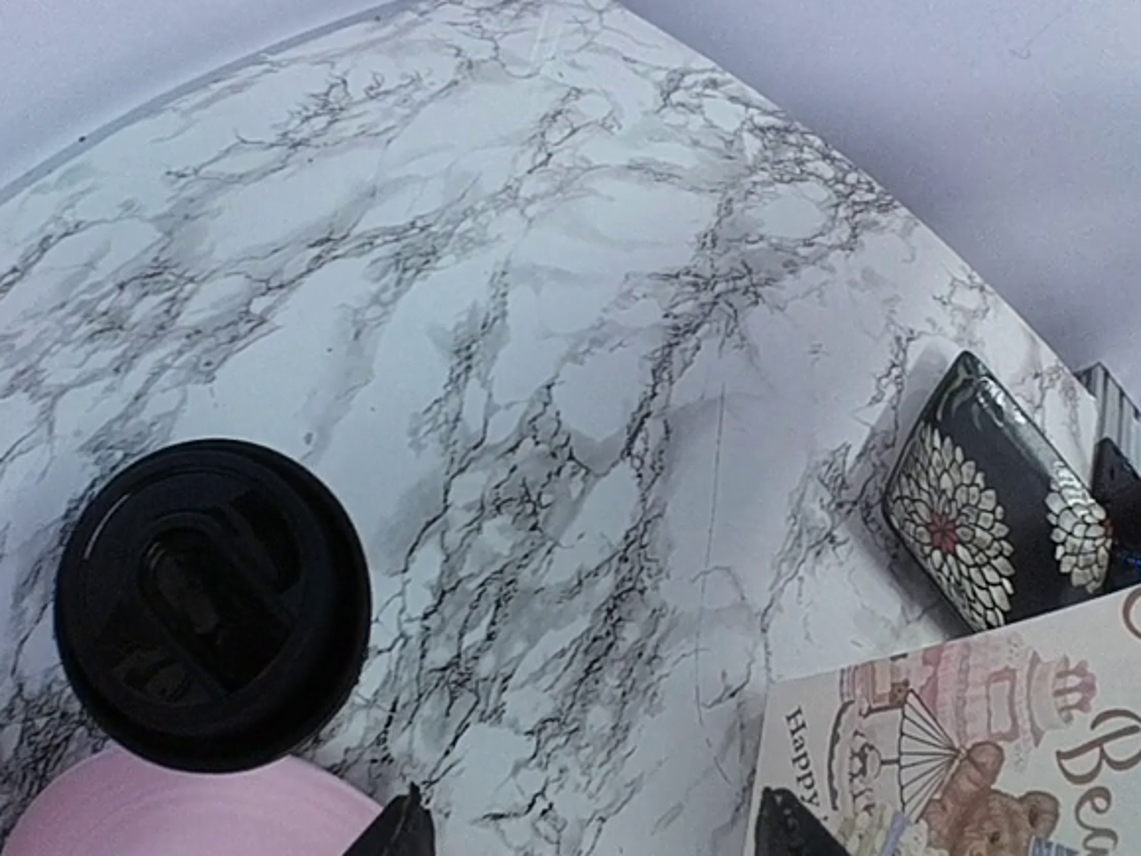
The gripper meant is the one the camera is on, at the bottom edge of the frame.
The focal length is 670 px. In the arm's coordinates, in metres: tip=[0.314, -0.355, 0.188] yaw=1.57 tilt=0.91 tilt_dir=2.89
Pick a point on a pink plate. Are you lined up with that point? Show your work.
Pink plate: at (131, 851)
Going straight down, the gripper lands at: (466, 795)
Offset right in the picture: about -0.135 m
Offset up in the picture: about -0.037 m
Picture right, in the arm's axes = (cos(yaw), sin(yaw)) = (cos(1.57), sin(1.57)) = (0.001, 1.000)
Picture up, in the arm's axes = (-sin(yaw), cos(yaw)) = (-1.000, 0.001)
Move = offset right * picture right + offset up * picture up = -0.135 * (0.001, 1.000) + (-0.037) * (-1.000, 0.001) = (0.037, -0.135) m
New position = tip + move = (0.314, -0.355) + (0.037, -0.135) = (0.351, -0.490) m
Distance to move = sqrt(0.037^2 + (-0.135)^2) = 0.140 m
Lined up (within 0.02 m)? 0.140 >= 0.02, so no
